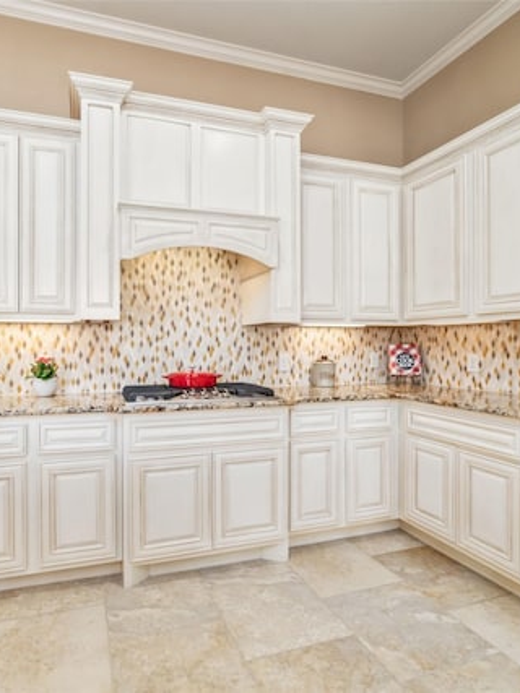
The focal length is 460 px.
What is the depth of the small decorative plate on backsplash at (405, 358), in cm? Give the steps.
Edges: (387, 360), (422, 360)
Physical size ≈ 25.8 cm
Size in pixels = 422 - 387 = 35 px
Distance from the camera = focal length · physical size / size in pixels = 460 · 25.8 / 35 = 339.1 cm
